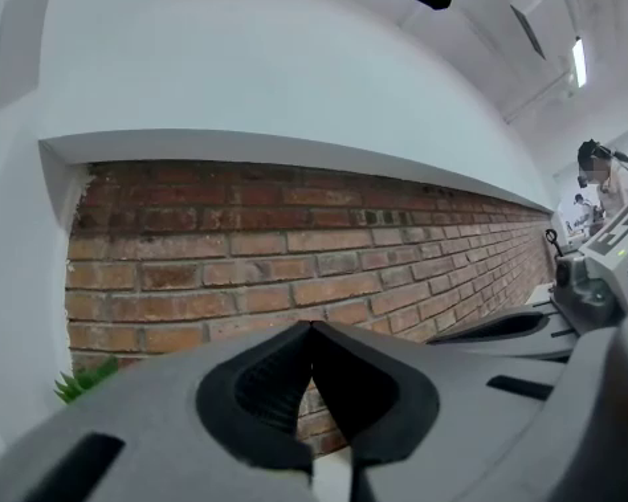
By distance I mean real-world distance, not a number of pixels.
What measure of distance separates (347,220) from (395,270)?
0.650 ft

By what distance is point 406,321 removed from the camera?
52.2 centimetres

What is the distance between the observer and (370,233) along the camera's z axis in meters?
0.538

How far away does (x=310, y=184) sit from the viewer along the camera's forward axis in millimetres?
497

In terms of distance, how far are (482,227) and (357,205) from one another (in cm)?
80.1

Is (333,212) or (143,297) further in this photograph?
(333,212)

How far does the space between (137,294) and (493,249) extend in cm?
137.5

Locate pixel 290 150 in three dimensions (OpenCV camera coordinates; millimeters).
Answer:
(-47, -202, 367)

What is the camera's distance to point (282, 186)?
465 millimetres

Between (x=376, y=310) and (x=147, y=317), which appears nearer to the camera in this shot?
(x=147, y=317)

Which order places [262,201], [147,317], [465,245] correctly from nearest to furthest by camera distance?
[147,317] < [262,201] < [465,245]

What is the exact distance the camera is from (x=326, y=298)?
0.448 meters

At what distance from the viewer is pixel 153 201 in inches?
13.51

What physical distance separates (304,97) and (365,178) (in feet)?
1.035

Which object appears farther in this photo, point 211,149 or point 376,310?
point 376,310

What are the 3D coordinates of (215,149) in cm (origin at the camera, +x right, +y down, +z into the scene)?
(-18.7, -18.9, 32.1)

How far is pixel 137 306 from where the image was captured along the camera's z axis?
0.299 metres

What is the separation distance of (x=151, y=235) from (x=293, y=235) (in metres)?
0.303

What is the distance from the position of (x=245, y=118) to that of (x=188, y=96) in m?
0.110

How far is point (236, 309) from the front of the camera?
37.3 cm

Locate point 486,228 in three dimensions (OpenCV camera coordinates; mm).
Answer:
(909, -90, 861)

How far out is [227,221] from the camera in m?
0.400

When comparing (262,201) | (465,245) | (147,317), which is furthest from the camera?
(465,245)
